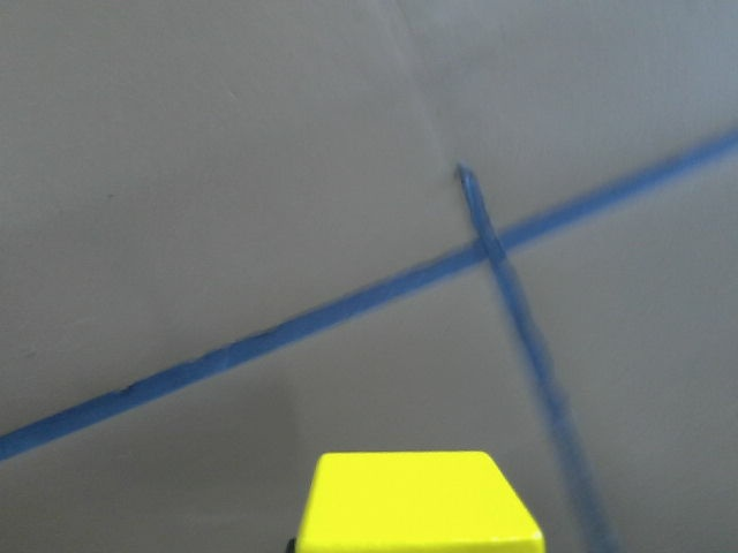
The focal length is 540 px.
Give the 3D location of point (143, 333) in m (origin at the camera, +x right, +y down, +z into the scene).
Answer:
(-0.094, 0.023, 0.224)

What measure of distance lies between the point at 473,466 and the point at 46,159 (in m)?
0.210

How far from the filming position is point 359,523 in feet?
0.372

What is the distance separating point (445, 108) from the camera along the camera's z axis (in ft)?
0.786

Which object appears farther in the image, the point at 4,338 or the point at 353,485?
the point at 4,338

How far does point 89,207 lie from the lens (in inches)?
8.92

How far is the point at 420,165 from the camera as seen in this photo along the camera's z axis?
0.237m

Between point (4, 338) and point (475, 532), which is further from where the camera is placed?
point (4, 338)

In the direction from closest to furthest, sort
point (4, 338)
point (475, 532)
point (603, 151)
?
point (475, 532), point (4, 338), point (603, 151)

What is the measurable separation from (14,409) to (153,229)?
93 millimetres

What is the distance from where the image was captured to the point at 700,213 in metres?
0.243

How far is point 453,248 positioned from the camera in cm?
23.5

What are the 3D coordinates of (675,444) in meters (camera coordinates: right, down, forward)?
(0.135, 0.073, 0.235)

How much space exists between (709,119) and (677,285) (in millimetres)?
79

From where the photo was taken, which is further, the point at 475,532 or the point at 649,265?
the point at 649,265

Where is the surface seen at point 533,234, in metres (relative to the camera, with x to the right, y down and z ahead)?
(0.073, -0.020, 0.238)

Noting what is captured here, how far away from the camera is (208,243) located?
0.229 meters

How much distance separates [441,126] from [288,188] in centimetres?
7.3

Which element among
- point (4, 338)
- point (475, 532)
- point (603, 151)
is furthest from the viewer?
point (603, 151)

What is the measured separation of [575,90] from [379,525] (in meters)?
0.212

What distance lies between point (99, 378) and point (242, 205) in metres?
0.093

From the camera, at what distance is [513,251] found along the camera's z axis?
0.237m

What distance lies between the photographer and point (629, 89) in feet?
0.806
